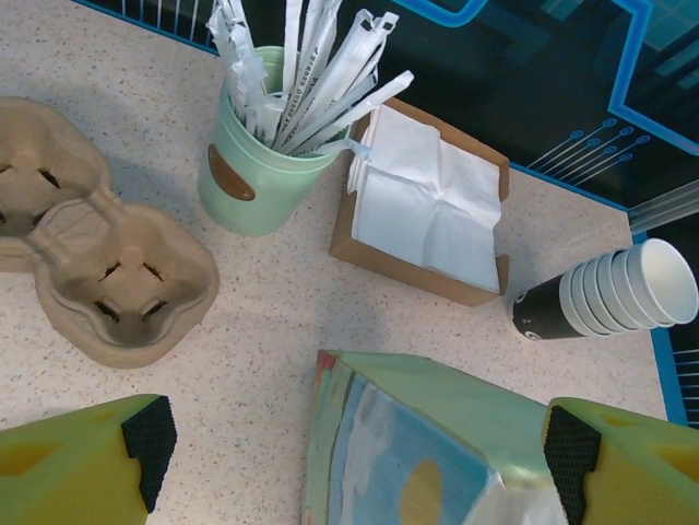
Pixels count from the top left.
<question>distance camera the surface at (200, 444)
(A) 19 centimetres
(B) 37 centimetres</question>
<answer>B</answer>
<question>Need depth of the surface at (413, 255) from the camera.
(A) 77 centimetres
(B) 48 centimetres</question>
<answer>B</answer>
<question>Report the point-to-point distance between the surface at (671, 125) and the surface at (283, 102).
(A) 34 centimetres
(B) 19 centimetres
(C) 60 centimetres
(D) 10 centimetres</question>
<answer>C</answer>
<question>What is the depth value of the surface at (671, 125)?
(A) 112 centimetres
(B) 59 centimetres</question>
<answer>B</answer>
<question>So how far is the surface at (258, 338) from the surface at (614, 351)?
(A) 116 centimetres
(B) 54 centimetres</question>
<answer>B</answer>
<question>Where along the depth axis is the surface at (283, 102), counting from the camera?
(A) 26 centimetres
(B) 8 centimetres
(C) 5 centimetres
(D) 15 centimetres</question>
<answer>A</answer>
